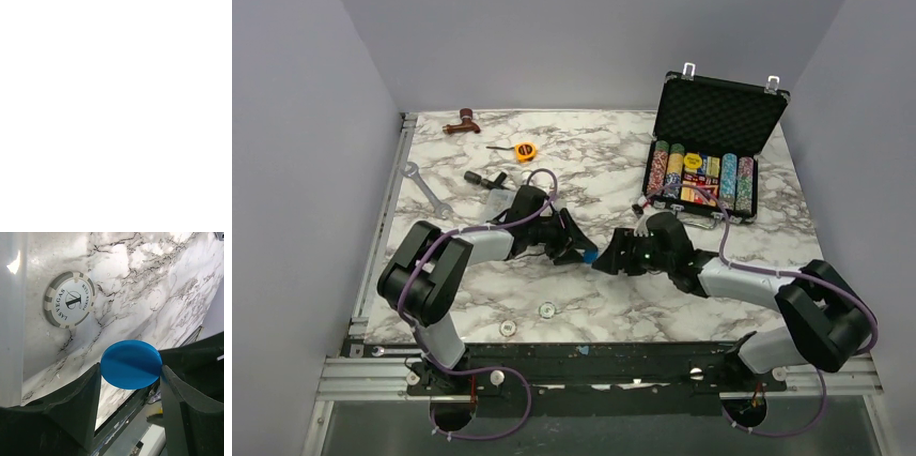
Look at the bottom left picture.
Question: Compute the norm of the vector from the grey-and-white chip located at (69, 299) to the blue disc located at (131, 364). Measure in inches.
Answer: roughly 2.5in

Question: I need the width of the blue disc located at (131, 364). Measure in inches.
Answer: Maybe 1.9in.

